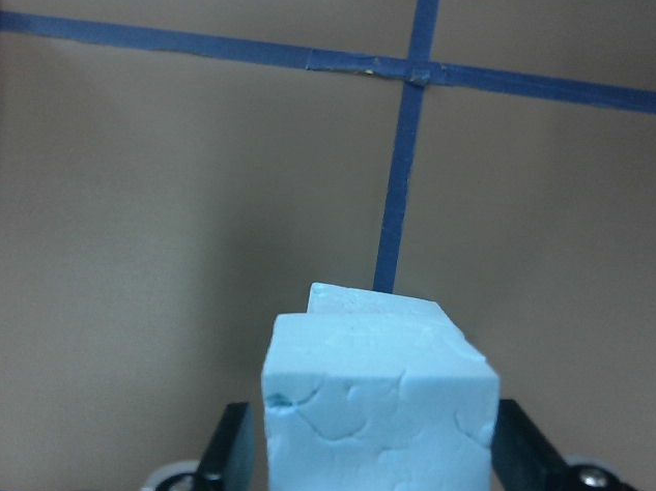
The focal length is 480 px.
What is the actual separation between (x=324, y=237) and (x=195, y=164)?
0.233 feet

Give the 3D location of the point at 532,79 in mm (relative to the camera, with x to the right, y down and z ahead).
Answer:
(95, -77, 222)

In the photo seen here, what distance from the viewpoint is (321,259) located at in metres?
0.23

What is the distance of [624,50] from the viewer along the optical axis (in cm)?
22.0

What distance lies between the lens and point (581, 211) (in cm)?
22.9

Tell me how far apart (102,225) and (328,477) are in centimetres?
16.6

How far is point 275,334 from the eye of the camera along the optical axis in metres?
0.16

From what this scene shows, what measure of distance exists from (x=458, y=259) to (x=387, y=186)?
50 mm

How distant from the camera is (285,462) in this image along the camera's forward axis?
0.423 feet

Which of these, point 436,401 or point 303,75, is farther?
point 303,75

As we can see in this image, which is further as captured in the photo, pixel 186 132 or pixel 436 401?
pixel 186 132

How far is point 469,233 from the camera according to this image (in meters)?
0.23

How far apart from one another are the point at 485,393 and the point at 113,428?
0.20m

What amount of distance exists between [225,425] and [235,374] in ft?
0.36

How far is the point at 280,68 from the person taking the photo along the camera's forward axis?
22.4 centimetres

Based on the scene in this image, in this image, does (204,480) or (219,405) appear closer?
(204,480)

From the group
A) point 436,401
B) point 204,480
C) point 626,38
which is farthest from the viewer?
point 626,38

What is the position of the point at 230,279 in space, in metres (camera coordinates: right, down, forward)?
(-0.048, 0.017, 0.236)

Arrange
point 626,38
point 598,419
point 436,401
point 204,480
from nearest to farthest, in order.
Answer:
point 204,480 < point 436,401 < point 626,38 < point 598,419

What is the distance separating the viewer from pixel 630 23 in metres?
0.22

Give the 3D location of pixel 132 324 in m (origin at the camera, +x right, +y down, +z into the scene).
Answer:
(-0.097, 0.039, 0.239)

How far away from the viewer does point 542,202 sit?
22.9 centimetres
